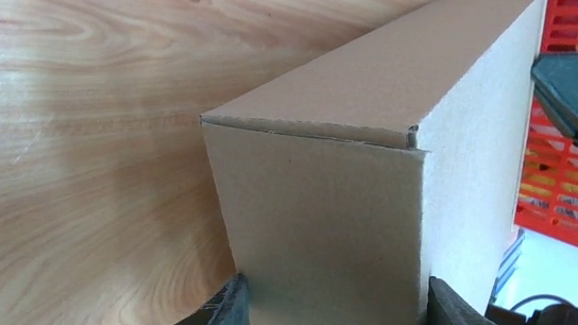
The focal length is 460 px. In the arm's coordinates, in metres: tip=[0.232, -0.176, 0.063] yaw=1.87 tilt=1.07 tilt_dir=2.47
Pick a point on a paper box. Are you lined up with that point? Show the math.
Paper box: at (364, 152)
Where the gripper would land if lowered vertically: (211, 243)
Error right in the image ≈ -0.024 m, ignoring height (the point only appears right of the landing spot because of the viewpoint)
Error up in the image ≈ 0.050 m
Image right, in the arm's axes = (cos(yaw), sin(yaw)) = (cos(1.87), sin(1.87)) = (-0.295, 0.956)
Image up, in the arm's axes = (-sin(yaw), cos(yaw)) = (-0.956, -0.295)
Move = error right × image right + error up × image up = -0.024 × (-0.295, 0.956) + 0.050 × (-0.956, -0.295) = (-0.041, -0.038) m
Goal = tip + move = (0.232, -0.176) + (-0.041, -0.038) = (0.191, -0.214) m
Distance to move = √((-0.041)² + (-0.038)²) = 0.056 m
Lined up (within 0.02 m)? 0.056 ≥ 0.02, so no
